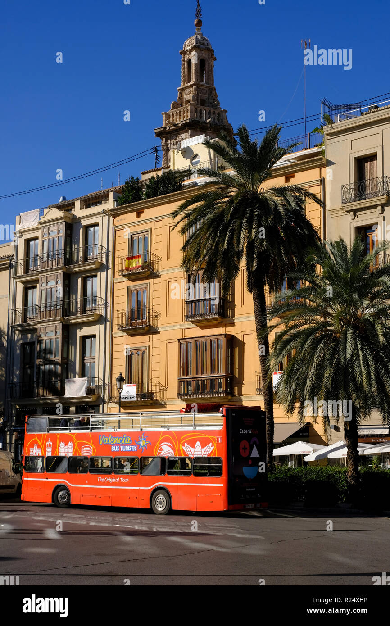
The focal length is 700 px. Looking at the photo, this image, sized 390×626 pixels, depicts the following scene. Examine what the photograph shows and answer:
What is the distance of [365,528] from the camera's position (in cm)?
1900

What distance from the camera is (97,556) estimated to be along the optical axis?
12.9 meters

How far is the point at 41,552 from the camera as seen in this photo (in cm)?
1352

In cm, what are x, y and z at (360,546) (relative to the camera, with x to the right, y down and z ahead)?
(345, 489, 1472)

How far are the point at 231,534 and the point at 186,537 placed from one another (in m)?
1.32

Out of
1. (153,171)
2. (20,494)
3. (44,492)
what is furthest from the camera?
(153,171)

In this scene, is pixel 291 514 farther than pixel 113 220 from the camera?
No

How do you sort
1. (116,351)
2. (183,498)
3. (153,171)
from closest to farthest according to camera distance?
(183,498) < (116,351) < (153,171)

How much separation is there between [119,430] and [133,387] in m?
16.4

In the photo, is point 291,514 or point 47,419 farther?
point 47,419

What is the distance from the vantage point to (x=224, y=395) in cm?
3725

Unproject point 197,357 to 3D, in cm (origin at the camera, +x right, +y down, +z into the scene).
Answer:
(16, 246, 3906)

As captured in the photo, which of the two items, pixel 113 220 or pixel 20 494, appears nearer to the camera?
pixel 20 494

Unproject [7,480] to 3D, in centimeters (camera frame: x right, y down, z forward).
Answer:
(-853, 763, 3203)

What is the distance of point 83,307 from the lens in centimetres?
4669

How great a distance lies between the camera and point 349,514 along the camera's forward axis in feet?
80.8

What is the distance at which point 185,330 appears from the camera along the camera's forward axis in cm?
4019

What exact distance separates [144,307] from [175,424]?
764 inches

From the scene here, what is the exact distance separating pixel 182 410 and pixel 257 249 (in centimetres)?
768

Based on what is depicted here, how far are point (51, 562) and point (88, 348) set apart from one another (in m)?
34.3

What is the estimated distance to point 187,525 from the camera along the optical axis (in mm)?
19625

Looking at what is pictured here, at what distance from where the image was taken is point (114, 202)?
46781 mm

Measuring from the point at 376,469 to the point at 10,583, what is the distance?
19.7 meters
